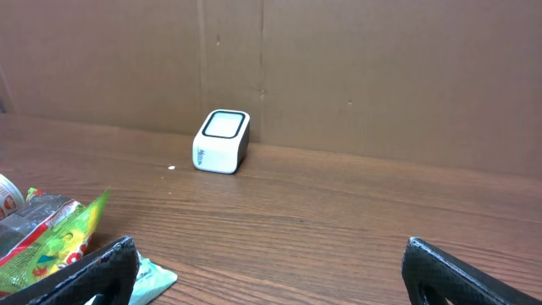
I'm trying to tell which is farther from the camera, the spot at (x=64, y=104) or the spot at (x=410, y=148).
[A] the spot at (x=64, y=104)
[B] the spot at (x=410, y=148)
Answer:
A
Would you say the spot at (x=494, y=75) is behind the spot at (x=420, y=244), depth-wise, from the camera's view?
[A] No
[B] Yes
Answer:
B
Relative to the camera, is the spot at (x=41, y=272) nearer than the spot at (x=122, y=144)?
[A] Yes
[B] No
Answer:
A
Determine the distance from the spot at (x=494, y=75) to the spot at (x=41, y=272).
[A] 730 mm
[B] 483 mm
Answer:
A
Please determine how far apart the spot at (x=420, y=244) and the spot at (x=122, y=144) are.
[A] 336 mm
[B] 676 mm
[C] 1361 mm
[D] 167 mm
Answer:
B
